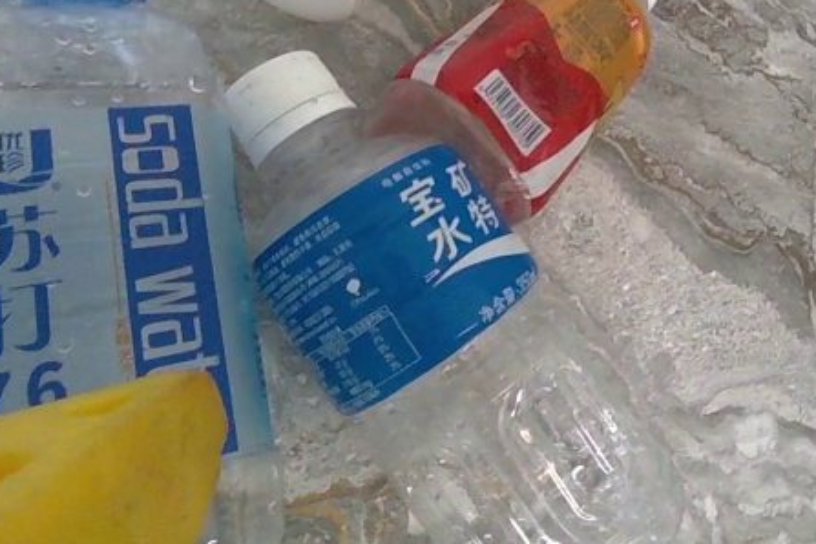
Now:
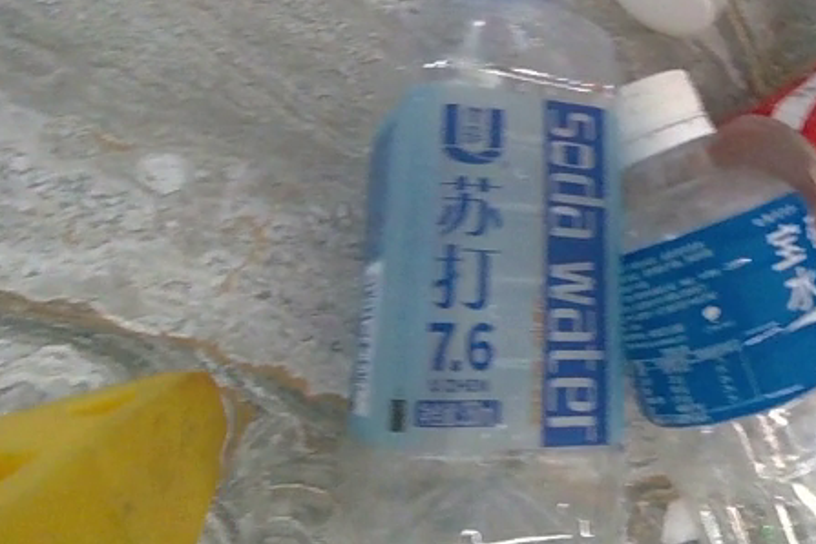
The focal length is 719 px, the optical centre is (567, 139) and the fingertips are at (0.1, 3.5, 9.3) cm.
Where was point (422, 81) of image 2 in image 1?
out of view
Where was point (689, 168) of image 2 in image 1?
[327, 147]
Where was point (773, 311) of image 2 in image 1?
[418, 267]
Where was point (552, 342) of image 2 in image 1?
[146, 361]
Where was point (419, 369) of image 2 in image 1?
out of view
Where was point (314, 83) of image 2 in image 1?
out of view
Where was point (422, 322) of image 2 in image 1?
out of view
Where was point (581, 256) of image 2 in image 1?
[175, 262]
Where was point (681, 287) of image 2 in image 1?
[320, 268]
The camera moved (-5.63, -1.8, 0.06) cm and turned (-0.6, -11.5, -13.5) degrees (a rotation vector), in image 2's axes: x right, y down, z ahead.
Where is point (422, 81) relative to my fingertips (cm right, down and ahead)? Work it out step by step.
Match in image 1: out of view, so can't triangulate
Estimated depth ~ 16.1 cm
Right of the camera = (x - centre x) * depth / focal length = (422 - 567) * 16.1 / 719 = -3.2 cm
Down from the camera = (y - centre y) * depth / focal length = (81 - 139) * 16.1 / 719 = -1.3 cm
Offset = (right, down, depth) - fingertips = (-3.2, -1.3, 16.1) - (0.1, 3.5, 9.3) = (-3.3, -4.8, 6.8) cm
Would closing now pinch that exact spot? no
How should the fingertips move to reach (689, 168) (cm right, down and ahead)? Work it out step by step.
Match in image 1: (327, 147)
Lens distortion: small
With the camera's turn undone = (327, 147) rotated by (0.6, 11.5, 13.5) degrees = (483, 102)
Disparity in x = 483 - 689 = -206 px
Pixels from centre = 483 - 567 = -84 px
Depth = (focal length * move right - pixels from centre * move ahead) / disparity = (719 * (-5.63) - (-84) * 0.06) / (-206) = (-4047.97 - (-5.04)) / (-206) = -4042.93 / (-206) = 19.6 cm
Right of the camera = (x - centre x) * depth / focal length = (689 - 567) * 19.6 / 719 = 3.3 cm
Down from the camera = (y - centre y) * depth / focal length = (168 - 139) * 19.6 / 719 = 0.8 cm
Offset = (right, down, depth) - fingertips = (3.3, 0.8, 19.6) - (0.1, 3.5, 9.3) = (3.2, -2.7, 10.3) cm
Would closing now pinch that exact spot? no
